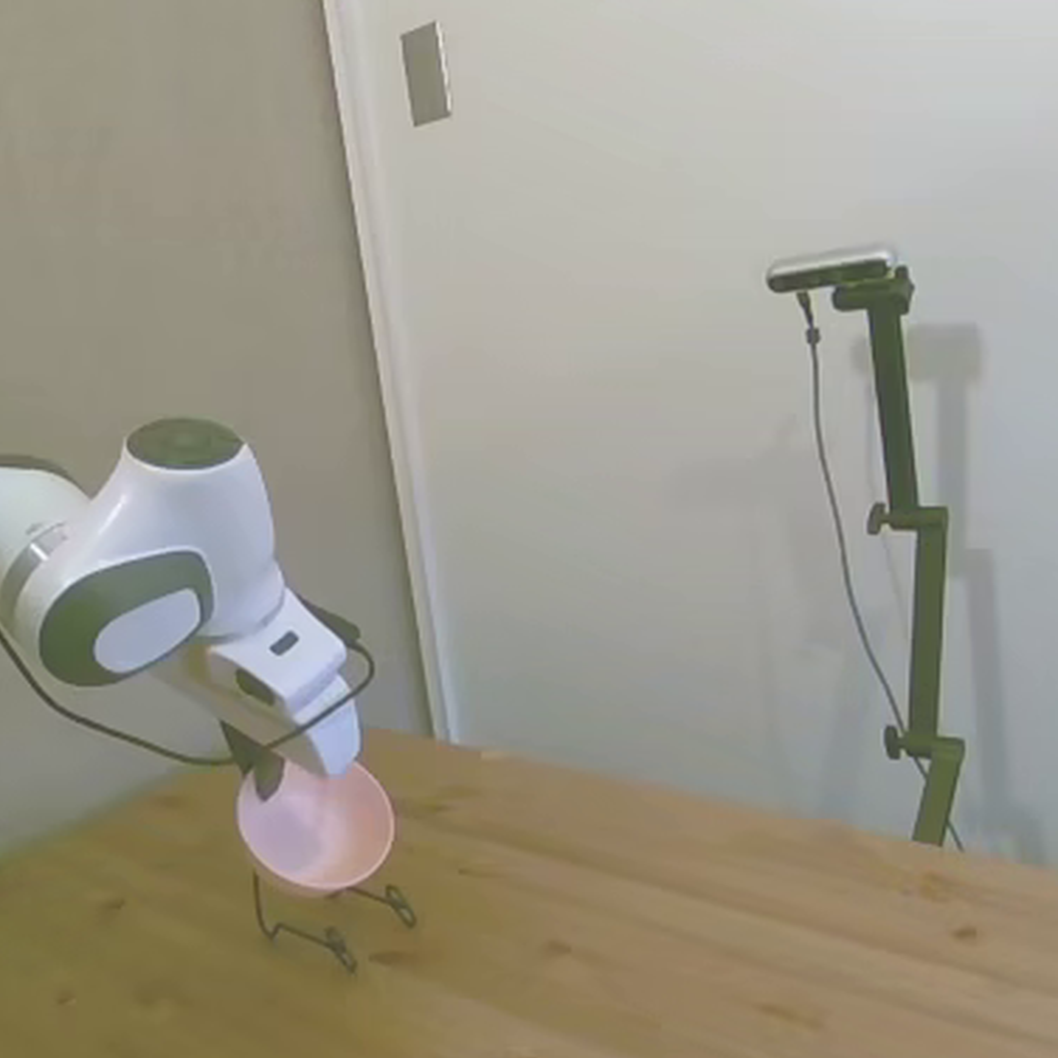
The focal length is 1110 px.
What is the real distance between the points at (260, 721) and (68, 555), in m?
0.213
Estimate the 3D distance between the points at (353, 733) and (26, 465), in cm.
28.2
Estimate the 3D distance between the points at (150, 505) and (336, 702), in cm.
19.5
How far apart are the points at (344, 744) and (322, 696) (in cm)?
4.5
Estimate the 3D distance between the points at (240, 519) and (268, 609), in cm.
8.1
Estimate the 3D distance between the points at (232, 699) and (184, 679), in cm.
5.4
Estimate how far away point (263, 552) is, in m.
0.716
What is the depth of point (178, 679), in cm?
84.5
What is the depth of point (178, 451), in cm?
66.0
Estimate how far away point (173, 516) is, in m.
0.658
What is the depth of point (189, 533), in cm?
66.8
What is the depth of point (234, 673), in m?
0.742
